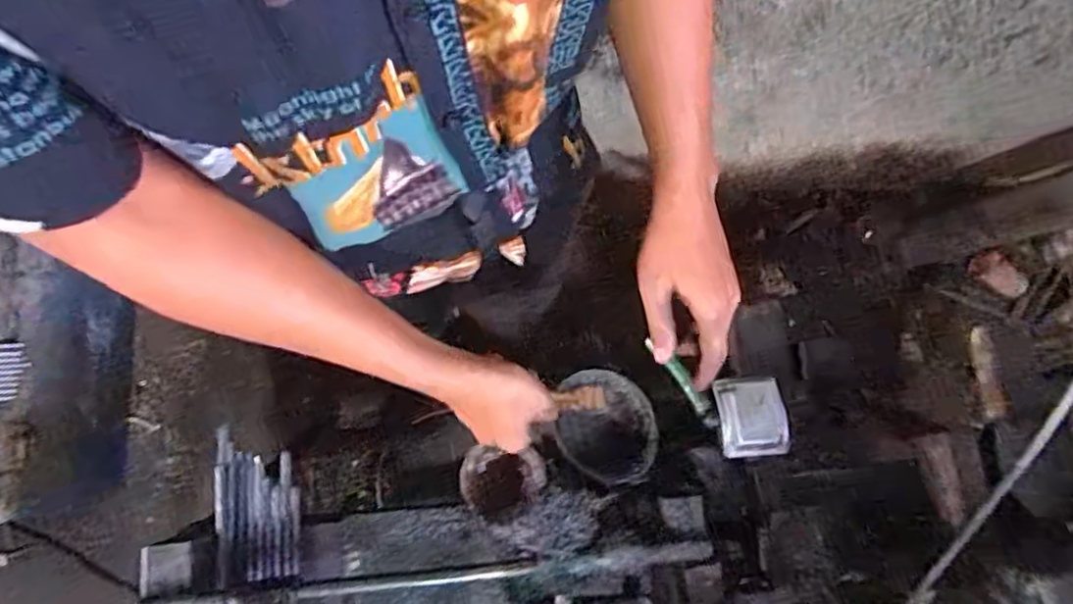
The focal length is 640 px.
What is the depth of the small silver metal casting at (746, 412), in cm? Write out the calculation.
Edge pixels: (751, 377), (751, 458)
Real size: about 9.0 cm
Size in pixels = 458 - 377 = 81 px
Distance = focal length * real size / size in pixels = 640 * 9.0 / 81 = 71.1 cm
